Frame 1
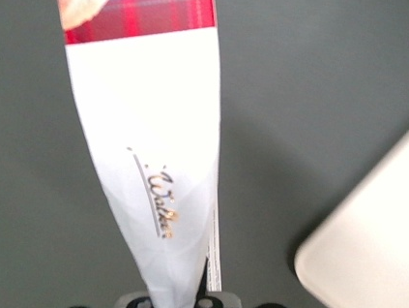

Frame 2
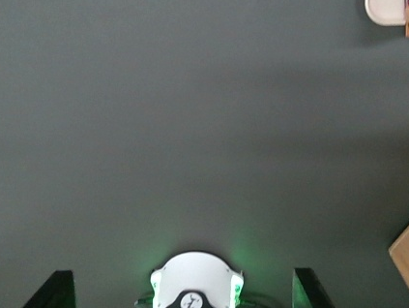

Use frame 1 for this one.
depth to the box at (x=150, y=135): 4 inches.
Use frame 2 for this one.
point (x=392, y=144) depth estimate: 24 inches.
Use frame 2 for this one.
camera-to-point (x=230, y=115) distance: 24 inches.
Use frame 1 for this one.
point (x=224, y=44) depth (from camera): 16 inches.
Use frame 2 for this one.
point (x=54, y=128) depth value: 25 inches.
